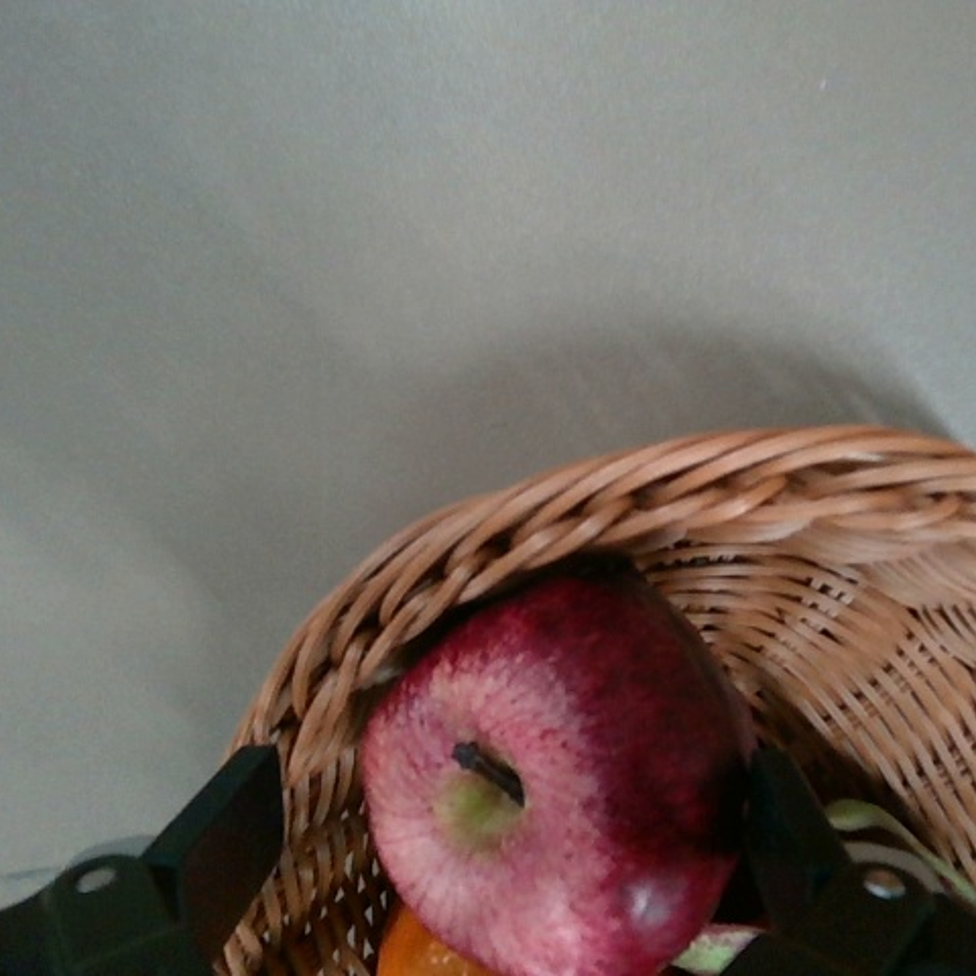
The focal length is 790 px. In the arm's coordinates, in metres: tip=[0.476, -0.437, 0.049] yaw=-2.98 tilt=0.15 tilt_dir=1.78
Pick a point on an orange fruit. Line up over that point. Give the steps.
Orange fruit: pixel (409, 940)
Spot straight below the gripper: (514, 794)
Gap right in the picture ~ -0.024 m
Gap up in the picture ~ -0.038 m
Picture right, in the arm's axes = (cos(yaw), sin(yaw)) = (cos(-2.98), sin(-2.98)) = (-0.987, -0.161)
Picture up, in the arm's axes = (-sin(yaw), cos(yaw)) = (0.161, -0.987)
Move = gap right * picture right + gap up * picture up = -0.024 * (-0.987, -0.161) + (-0.038) * (0.161, -0.987) = (0.018, 0.041) m
Goal = tip + move = (0.476, -0.437) + (0.018, 0.041) = (0.494, -0.396) m
Length of the move = sqrt(0.018**2 + 0.041**2) = 0.045 m
Lined up already (within 0.02 m)? 0.045 >= 0.02, so no
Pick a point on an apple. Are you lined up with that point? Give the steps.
Apple: pixel (554, 757)
Spot straight below the gripper: (514, 794)
Gap right in the picture ~ 0.008 m
Gap up in the picture ~ 0.027 m
Picture right, in the arm's axes = (cos(yaw), sin(yaw)) = (cos(-2.98), sin(-2.98)) = (-0.987, -0.161)
Picture up, in the arm's axes = (-sin(yaw), cos(yaw)) = (0.161, -0.987)
Move = gap right * picture right + gap up * picture up = 0.008 * (-0.987, -0.161) + 0.027 * (0.161, -0.987) = (-0.004, -0.028) m
Goal = tip + move = (0.476, -0.437) + (-0.004, -0.028) = (0.472, -0.465) m
Length of the move = sqrt((-0.004)**2 + (-0.028)**2) = 0.028 m
Lined up (within 0.02 m)? 0.028 >= 0.02, so no
